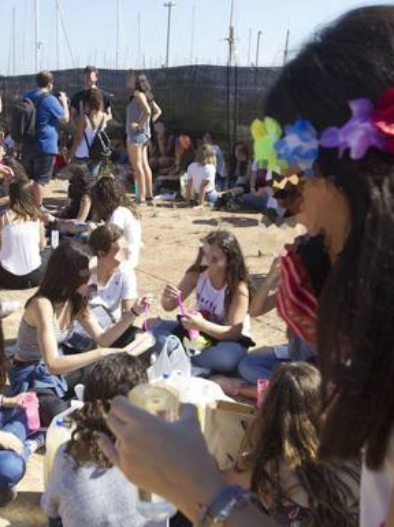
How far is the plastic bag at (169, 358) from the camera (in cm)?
351.6
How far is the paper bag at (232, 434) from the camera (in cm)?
303.3
